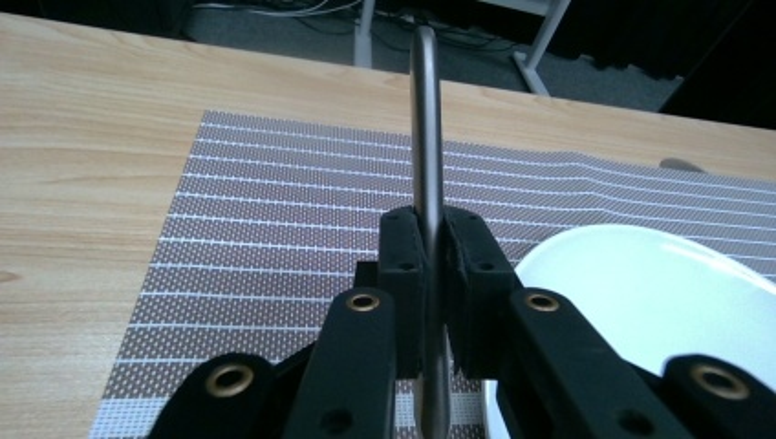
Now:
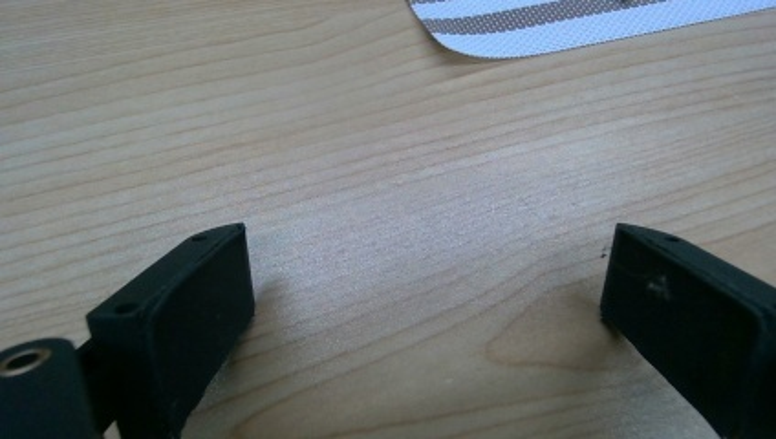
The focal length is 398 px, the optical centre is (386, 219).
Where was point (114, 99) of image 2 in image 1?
out of view
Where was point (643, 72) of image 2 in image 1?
out of view
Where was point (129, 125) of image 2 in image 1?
out of view
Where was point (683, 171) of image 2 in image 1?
out of view
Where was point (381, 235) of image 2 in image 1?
out of view
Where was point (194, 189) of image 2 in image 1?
out of view
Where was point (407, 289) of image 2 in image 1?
out of view
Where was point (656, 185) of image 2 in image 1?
out of view
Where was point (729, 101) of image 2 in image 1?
out of view
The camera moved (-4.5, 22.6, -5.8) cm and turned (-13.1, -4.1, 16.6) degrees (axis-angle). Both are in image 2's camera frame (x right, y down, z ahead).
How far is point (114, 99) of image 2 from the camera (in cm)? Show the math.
Match in image 1: out of view, so can't triangulate
Depth by eye ≈ 12.9 cm
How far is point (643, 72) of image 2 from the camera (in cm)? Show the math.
Match in image 1: out of view, so can't triangulate
Depth by eye ≈ 13.8 cm
